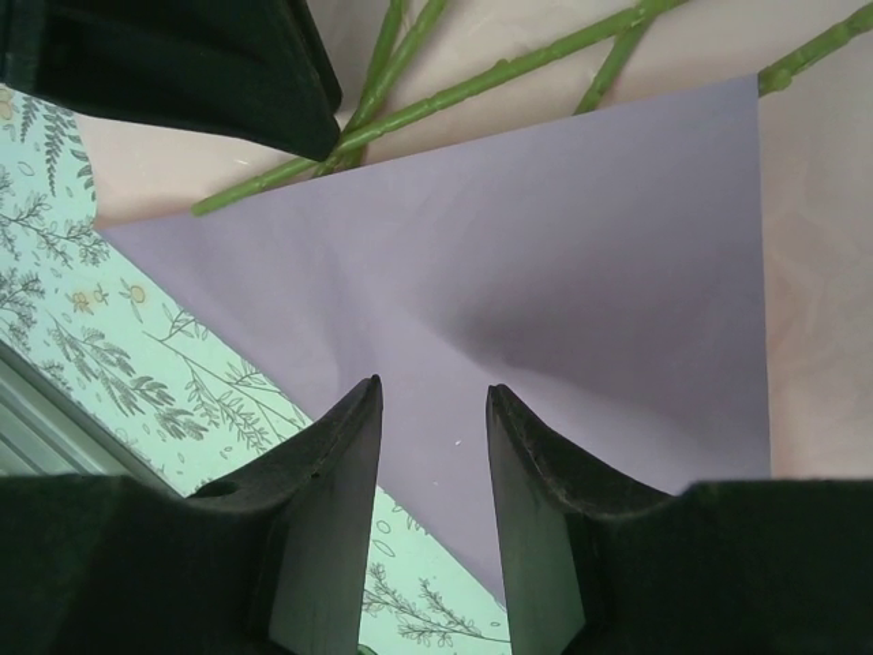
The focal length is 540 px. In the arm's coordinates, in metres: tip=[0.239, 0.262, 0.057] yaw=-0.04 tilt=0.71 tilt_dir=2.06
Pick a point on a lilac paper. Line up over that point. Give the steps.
Lilac paper: pixel (570, 259)
Where the gripper would land: (476, 356)
Gap right in the picture: about 0.030 m
Gap up in the picture: about 0.035 m
Picture right, in the arm's axes = (cos(yaw), sin(yaw)) = (cos(-0.04), sin(-0.04)) = (0.999, -0.040)
Picture up, in the arm's axes = (-sin(yaw), cos(yaw)) = (0.040, 0.999)
Move = gap right * picture right + gap up * picture up = 0.030 * (0.999, -0.040) + 0.035 * (0.040, 0.999) = (0.031, 0.034) m
New position = tip + move = (0.239, 0.262) + (0.031, 0.034) = (0.270, 0.296) m
Length of the move = sqrt(0.031^2 + 0.034^2) = 0.046 m
Lined up to begin with (within 0.02 m)? 0.046 >= 0.02, so no
